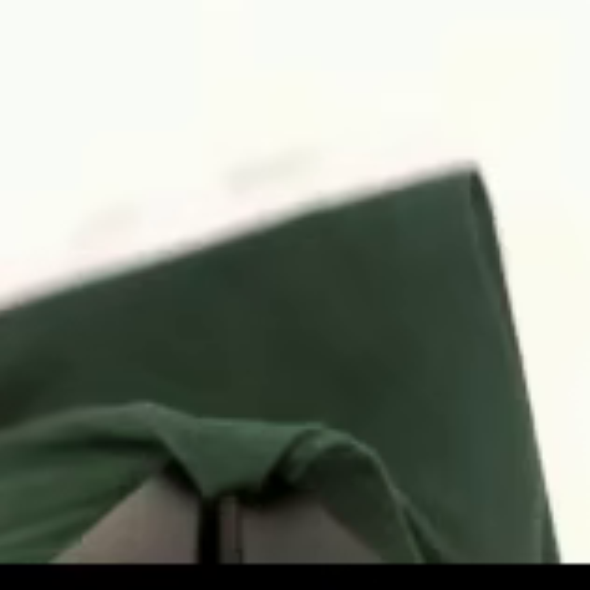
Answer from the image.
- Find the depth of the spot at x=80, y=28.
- The depth of the spot at x=80, y=28 is 0.351 m.
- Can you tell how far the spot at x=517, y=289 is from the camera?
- The camera sees the spot at x=517, y=289 at a depth of 0.268 m.
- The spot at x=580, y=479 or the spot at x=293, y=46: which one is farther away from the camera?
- Of the pair the spot at x=580, y=479 and the spot at x=293, y=46, the one farther out is the spot at x=293, y=46.
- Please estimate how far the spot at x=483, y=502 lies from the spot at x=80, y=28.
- The spot at x=483, y=502 and the spot at x=80, y=28 are 0.243 m apart.
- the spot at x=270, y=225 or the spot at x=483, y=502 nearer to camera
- Between the spot at x=270, y=225 and the spot at x=483, y=502, the one more in the foreground is the spot at x=483, y=502.
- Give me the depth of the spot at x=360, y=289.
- From the viewpoint of this photo, the spot at x=360, y=289 is 0.283 m away.
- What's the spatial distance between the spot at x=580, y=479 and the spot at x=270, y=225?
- As the crow flies, the spot at x=580, y=479 to the spot at x=270, y=225 is 0.127 m.
